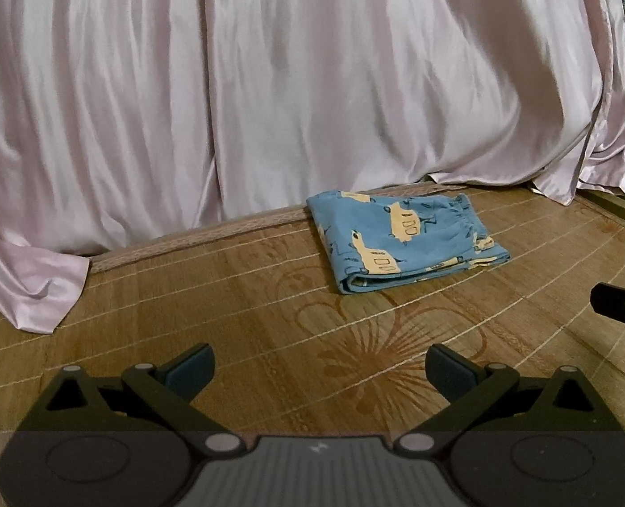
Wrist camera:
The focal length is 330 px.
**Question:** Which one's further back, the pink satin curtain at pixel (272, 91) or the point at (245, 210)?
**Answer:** the point at (245, 210)

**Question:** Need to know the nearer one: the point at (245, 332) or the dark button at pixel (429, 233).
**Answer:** I don't see a dark button.

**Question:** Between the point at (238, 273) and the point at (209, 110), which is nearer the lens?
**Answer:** the point at (238, 273)

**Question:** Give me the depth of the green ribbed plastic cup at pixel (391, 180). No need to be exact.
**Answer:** I can't tell, because I don't see any green ribbed plastic cup.

